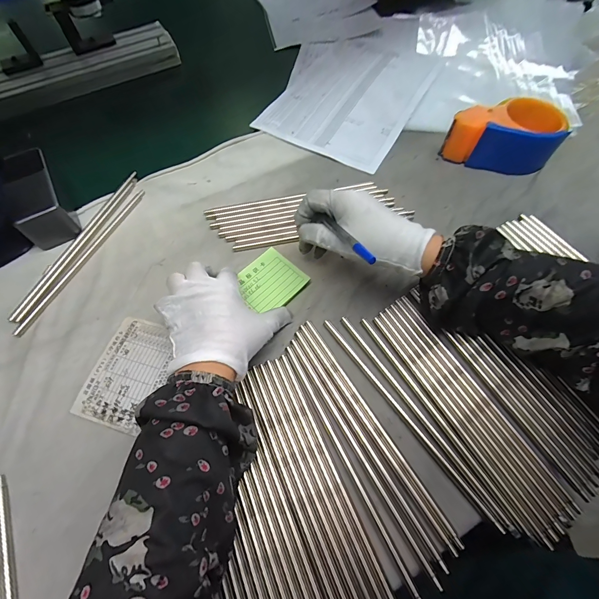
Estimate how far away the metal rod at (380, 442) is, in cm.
29.2
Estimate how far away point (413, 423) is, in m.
0.294
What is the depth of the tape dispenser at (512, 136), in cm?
41.8
